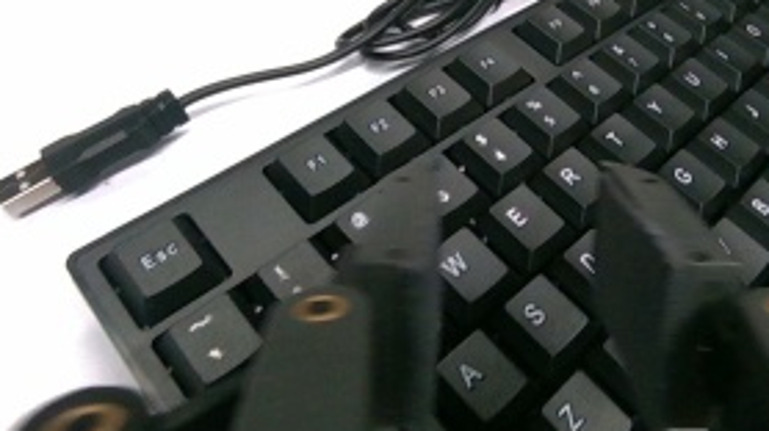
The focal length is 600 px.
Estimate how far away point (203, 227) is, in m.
0.130
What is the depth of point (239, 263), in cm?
12.6
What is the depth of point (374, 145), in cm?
14.5
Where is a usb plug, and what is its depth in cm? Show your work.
Pixel: (89, 153)
Opposite edges: (81, 133), (103, 177)
Span in the image = sqrt((103 - 81)^2 + (177 - 133)^2) = 49 px
Real span: about 1.2 cm
Depth = focal length * real span / span in the image = 600 * 1.2 / 49 = 14.7 cm
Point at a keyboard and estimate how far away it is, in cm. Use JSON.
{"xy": [742, 64], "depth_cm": 18.4}
